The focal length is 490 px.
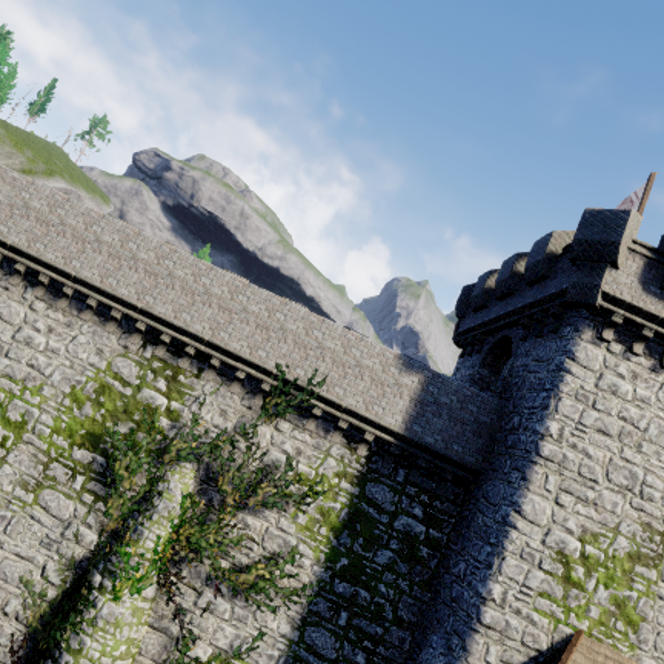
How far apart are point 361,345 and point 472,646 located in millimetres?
9313

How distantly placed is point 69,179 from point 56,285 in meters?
50.6

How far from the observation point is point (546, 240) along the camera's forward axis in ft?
62.3

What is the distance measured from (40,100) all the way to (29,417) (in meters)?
79.2

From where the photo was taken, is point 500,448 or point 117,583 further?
point 500,448

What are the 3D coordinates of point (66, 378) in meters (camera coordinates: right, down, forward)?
(-9.50, 1.66, 16.76)

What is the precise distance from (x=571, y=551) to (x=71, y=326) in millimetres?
17602

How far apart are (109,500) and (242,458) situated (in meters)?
4.68

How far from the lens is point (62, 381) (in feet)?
54.8

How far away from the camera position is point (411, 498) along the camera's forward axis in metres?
17.8

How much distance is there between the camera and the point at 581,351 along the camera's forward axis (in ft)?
53.3

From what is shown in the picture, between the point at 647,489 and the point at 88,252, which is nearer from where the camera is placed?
the point at 647,489

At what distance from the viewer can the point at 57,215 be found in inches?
673

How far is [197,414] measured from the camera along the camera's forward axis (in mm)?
16869

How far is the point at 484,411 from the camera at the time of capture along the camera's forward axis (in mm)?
18102

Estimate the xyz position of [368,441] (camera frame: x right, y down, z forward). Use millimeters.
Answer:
(1164, 3797, 17579)

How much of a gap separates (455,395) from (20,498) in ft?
50.5

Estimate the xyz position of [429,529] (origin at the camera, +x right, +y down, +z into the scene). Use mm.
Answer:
(3247, 6754, 17696)

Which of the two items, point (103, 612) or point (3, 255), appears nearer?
point (103, 612)

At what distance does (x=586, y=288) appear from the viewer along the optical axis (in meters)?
16.2

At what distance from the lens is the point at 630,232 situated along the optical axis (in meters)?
16.4
